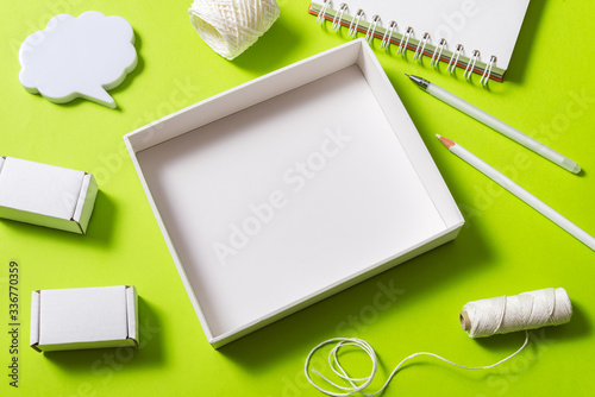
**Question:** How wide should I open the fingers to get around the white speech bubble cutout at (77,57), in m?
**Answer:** 0.088 m

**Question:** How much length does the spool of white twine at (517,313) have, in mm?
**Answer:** 77 mm

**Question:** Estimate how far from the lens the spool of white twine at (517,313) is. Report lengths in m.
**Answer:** 0.678 m

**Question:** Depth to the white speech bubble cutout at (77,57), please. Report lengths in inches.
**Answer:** 28.9 in

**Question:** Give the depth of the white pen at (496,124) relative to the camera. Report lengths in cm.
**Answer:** 72.9 cm

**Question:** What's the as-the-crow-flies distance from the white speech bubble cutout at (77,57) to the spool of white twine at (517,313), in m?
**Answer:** 0.366 m

